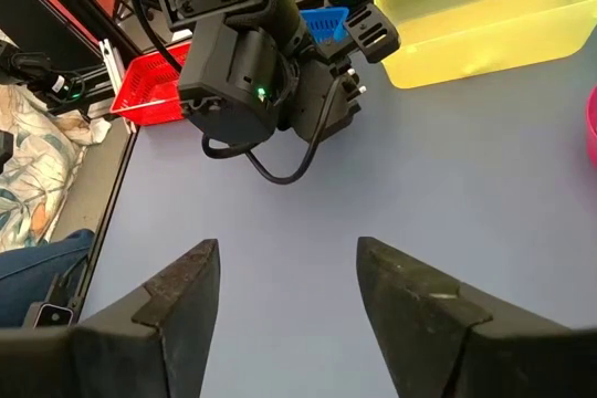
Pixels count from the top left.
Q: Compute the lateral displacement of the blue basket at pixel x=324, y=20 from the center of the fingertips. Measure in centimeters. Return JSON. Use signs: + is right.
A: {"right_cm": 8}
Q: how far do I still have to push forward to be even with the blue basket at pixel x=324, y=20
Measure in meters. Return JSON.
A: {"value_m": 0.40}
